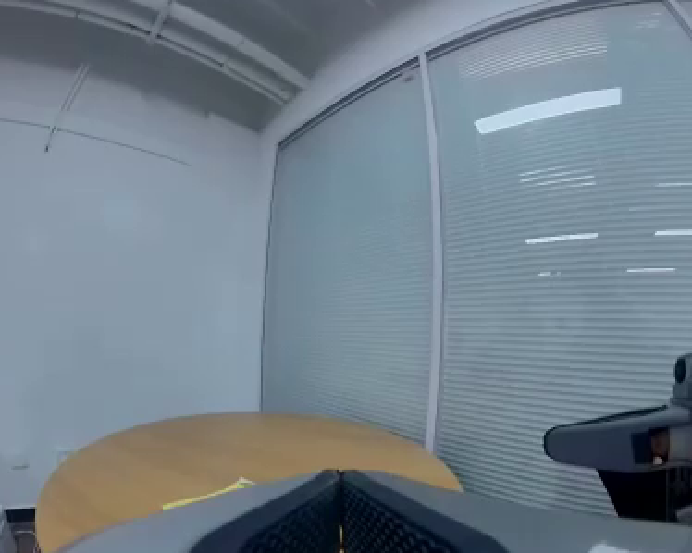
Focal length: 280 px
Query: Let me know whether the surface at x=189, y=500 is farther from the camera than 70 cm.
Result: no
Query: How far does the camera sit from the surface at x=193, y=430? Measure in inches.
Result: 30.3 in
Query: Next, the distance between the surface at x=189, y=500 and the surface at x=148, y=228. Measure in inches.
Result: 62.5 in
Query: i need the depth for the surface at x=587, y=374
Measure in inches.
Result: 23.4 in
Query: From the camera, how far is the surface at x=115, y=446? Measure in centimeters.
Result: 53.9 cm
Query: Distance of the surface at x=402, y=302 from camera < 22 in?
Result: no
